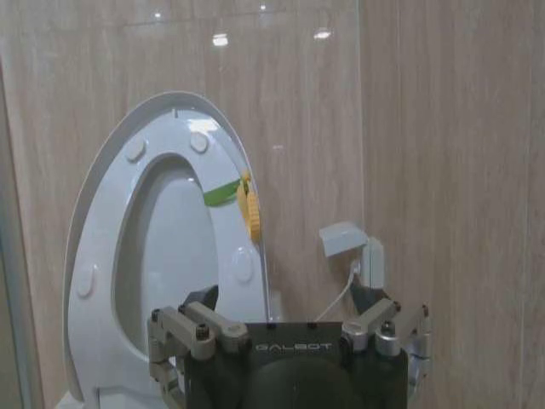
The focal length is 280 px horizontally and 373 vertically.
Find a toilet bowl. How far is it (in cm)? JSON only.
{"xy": [157, 236], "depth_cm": 57.7}
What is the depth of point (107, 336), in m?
0.503
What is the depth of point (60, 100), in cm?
82.2
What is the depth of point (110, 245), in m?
0.527
